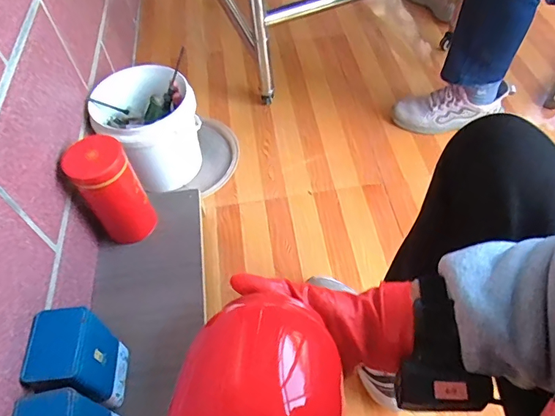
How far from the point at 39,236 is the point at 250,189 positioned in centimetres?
48.0

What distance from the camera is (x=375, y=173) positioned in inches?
40.39

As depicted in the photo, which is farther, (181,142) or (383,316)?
(181,142)

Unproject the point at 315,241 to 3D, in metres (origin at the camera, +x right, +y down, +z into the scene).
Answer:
(0.079, 0.070, 0.920)

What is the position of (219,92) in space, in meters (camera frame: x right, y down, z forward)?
(-0.162, -0.322, 1.220)

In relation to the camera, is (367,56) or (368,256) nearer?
(368,256)

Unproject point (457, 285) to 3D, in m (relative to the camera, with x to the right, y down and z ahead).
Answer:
(0.138, 0.059, 0.336)

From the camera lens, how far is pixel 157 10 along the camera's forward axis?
1698 mm

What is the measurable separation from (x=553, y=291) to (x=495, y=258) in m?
0.05

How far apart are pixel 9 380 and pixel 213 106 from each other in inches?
33.67

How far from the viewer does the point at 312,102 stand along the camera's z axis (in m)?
1.20

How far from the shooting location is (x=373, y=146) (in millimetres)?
1083

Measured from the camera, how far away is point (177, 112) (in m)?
0.93

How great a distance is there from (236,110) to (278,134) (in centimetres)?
14.5

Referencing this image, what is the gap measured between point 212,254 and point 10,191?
40.7 centimetres

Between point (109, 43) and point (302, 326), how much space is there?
1.12 meters

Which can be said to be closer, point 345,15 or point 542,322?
point 542,322

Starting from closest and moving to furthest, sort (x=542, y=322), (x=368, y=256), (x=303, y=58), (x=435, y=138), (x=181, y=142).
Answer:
(x=542, y=322), (x=368, y=256), (x=181, y=142), (x=435, y=138), (x=303, y=58)

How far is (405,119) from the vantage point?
1.10 meters

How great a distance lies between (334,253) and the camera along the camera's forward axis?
2.919 feet

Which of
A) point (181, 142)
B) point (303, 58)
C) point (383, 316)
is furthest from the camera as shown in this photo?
point (303, 58)

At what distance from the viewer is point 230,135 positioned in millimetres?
1126

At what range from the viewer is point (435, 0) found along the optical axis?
1.38 metres
